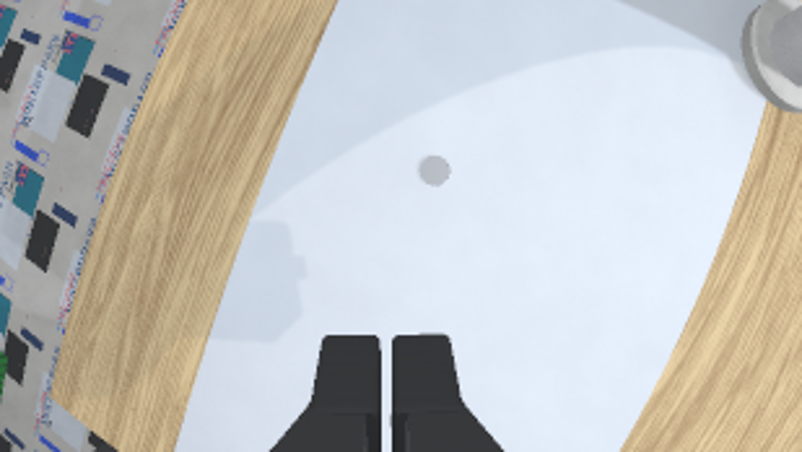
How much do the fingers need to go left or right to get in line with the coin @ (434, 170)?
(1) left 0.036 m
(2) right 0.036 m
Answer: 2
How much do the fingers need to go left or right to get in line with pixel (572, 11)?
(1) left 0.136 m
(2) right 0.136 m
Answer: 2
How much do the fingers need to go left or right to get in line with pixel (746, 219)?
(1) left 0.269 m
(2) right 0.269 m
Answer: 2
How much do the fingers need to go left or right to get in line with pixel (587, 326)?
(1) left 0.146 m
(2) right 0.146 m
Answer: 2
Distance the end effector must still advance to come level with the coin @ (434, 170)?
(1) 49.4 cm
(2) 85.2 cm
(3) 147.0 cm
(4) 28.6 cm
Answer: 4
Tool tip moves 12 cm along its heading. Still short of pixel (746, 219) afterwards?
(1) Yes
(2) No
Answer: 1
